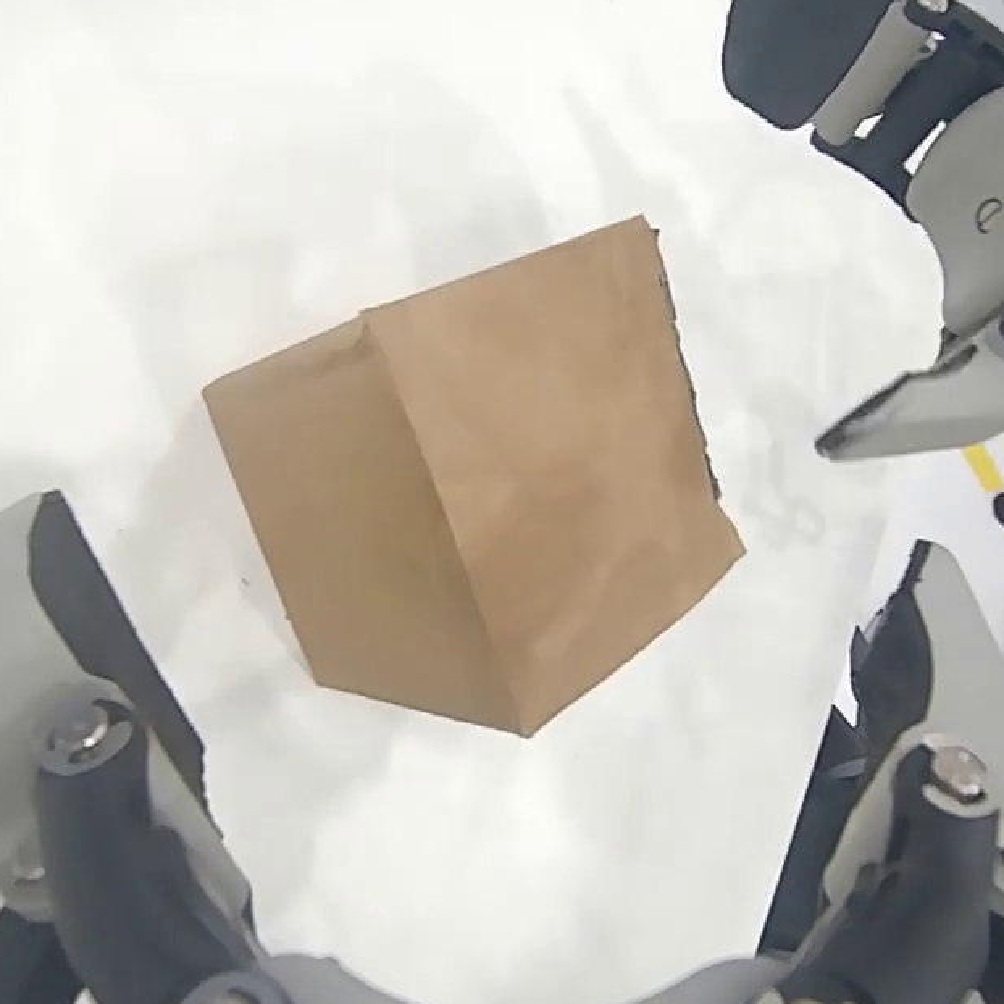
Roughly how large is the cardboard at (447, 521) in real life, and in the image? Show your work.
Actual span ≈ 10.6 cm
Endpoints: (276, 581), (701, 435)
Apparent span = √((701 − 276)² + (581 − 435)²) = 449 px
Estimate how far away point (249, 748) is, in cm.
18.8
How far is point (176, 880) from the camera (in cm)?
6.7
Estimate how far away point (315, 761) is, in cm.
19.9
